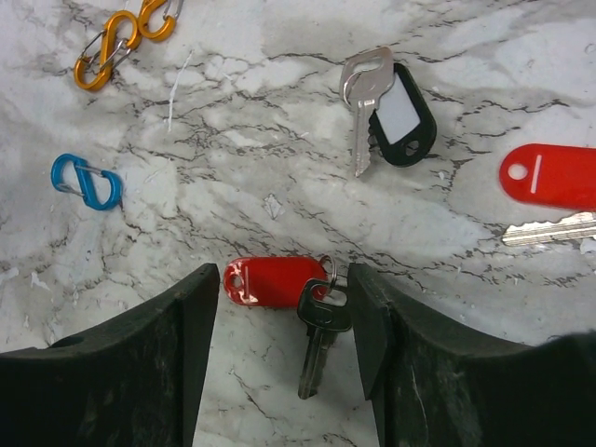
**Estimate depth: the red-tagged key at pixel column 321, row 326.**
15.2cm from the camera.

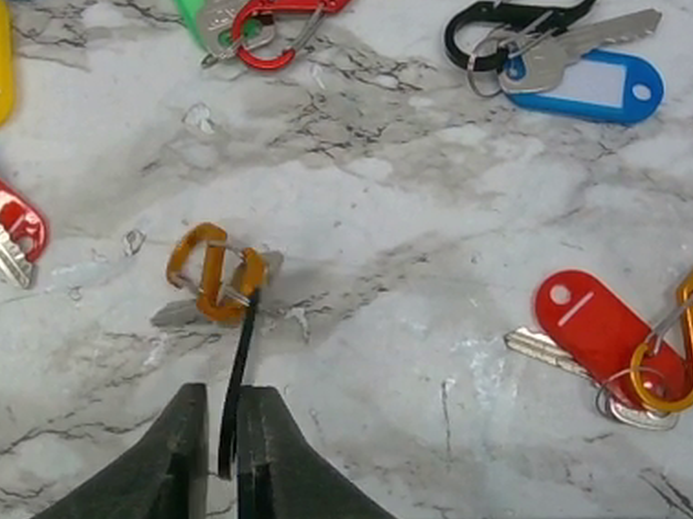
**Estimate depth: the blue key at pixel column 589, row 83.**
23.5cm from the camera.

